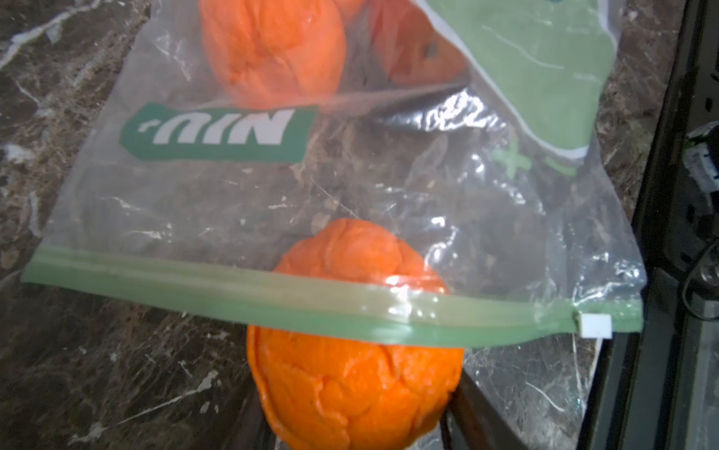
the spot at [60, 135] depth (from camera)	13.8 centimeters
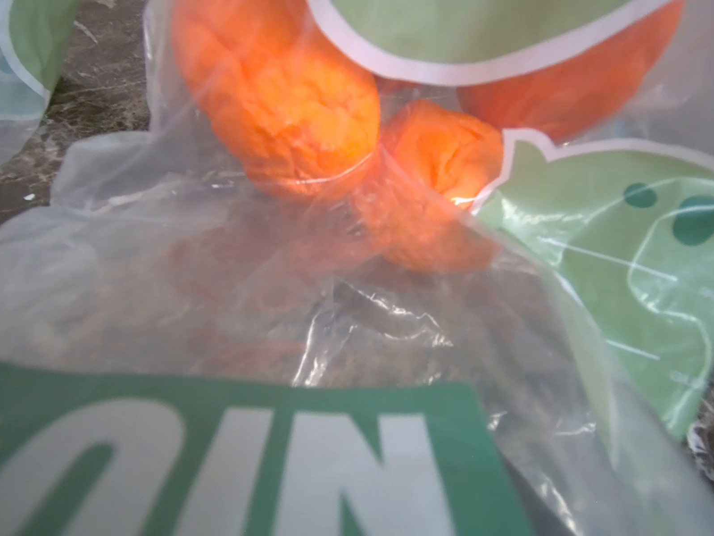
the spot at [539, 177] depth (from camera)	11.2 centimeters
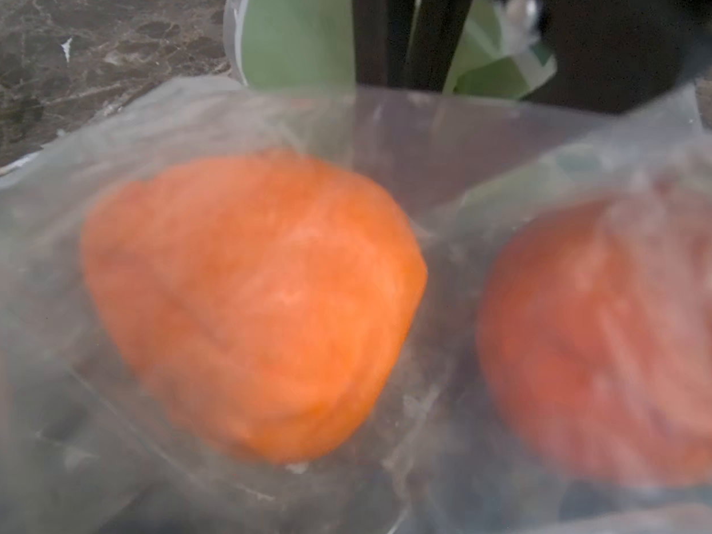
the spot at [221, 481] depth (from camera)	10.3 centimeters
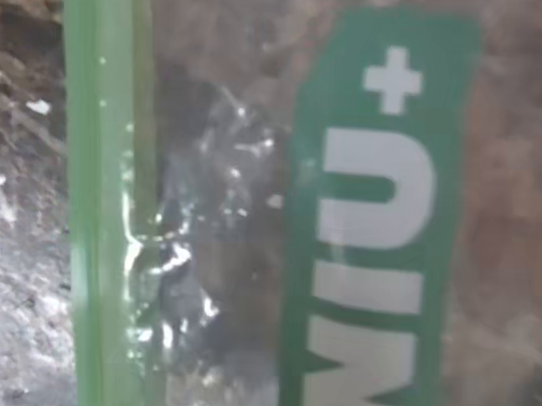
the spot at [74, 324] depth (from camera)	11.7 centimeters
